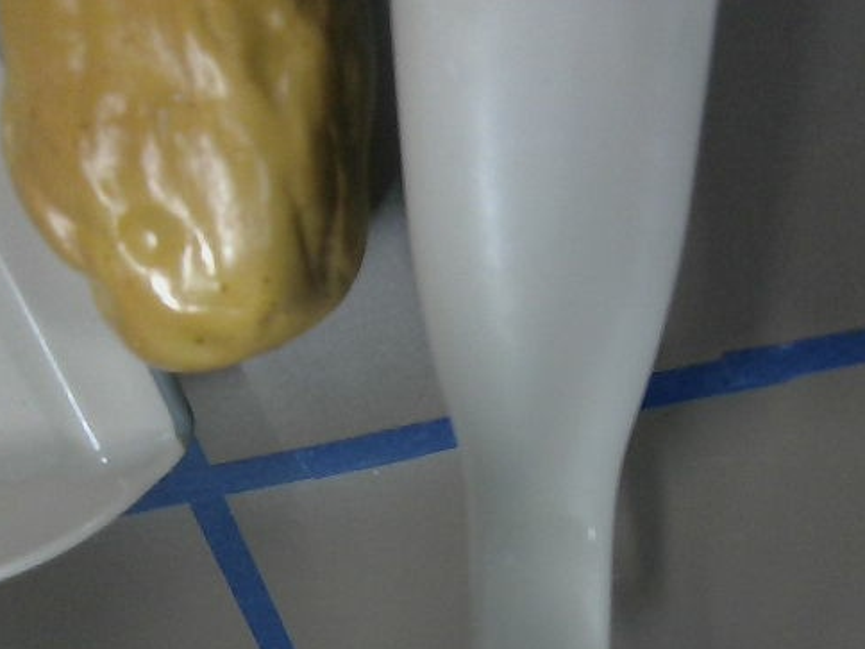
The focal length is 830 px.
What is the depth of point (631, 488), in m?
0.222
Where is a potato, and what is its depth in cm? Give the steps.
Location: (188, 131)
Edges: (15, 184), (367, 184)
Size in pixels = 367 - 15 = 352 px
Physical size ~ 5.7 cm
Distance = focal length * physical size / size in pixels = 830 * 5.7 / 352 = 13.4 cm
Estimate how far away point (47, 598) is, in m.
0.235
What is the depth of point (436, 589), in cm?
23.8
